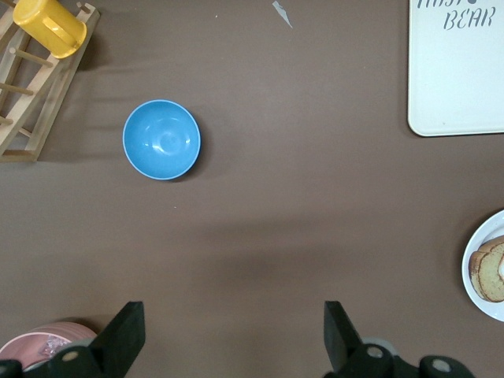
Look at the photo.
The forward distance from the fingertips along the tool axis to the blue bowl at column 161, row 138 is 401 millimeters.
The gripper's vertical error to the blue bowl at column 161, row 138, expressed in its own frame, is 126 millimeters up.
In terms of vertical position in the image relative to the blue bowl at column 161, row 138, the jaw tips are further down.
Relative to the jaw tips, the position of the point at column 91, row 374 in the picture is lower.
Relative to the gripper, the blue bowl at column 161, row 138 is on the left.
